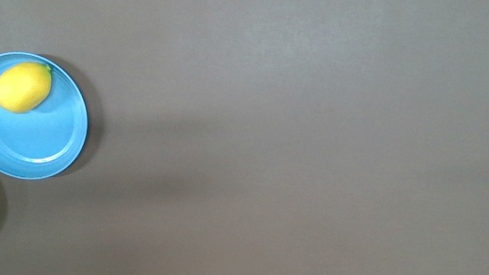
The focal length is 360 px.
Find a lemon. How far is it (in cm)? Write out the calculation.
Pixel: (22, 87)
Opposite edges: (22, 62), (22, 112)
Size in pixels = 112 − 62 = 50 px
Actual size ≈ 7.3 cm
Distance = focal length × actual size / size in pixels = 360 × 7.3 / 50 = 52.6 cm
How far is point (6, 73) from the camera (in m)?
0.520
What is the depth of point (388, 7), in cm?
53.6
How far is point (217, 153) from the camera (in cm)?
59.0
